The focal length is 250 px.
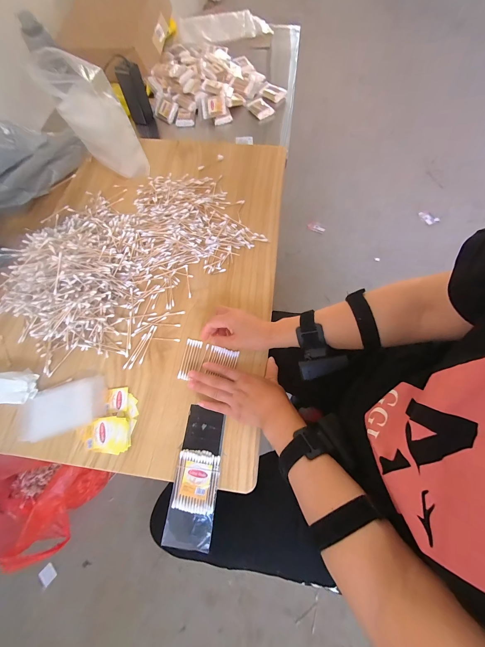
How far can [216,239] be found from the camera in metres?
0.531

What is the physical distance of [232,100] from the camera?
0.803m

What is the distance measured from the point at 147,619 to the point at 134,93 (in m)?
1.566

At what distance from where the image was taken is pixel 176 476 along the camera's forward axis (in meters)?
0.365

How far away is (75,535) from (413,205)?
226.9 centimetres

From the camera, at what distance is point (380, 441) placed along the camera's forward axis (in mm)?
255

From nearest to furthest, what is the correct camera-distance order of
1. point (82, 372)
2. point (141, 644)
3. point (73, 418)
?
point (73, 418) → point (82, 372) → point (141, 644)

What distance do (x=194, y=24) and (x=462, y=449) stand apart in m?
1.629

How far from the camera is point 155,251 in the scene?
51.3cm

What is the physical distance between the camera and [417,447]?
210 mm

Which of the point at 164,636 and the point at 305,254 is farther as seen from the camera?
the point at 305,254

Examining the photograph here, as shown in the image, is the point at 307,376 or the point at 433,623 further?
the point at 307,376

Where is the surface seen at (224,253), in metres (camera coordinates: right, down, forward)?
(-0.039, -0.149, 0.522)

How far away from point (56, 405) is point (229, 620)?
862mm

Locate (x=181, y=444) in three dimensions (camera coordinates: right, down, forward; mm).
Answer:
(-95, 189, 385)

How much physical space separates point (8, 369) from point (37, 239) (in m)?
0.234

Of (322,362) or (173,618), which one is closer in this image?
(322,362)

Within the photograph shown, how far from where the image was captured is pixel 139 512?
2.822 feet

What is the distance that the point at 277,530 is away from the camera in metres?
0.367

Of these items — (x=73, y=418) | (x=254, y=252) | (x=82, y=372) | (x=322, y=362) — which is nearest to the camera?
(x=322, y=362)

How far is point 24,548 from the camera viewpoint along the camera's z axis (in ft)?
2.148

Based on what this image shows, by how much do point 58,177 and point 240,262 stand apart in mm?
490

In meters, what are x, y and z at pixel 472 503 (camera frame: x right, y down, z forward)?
(0.149, 0.116, 0.159)
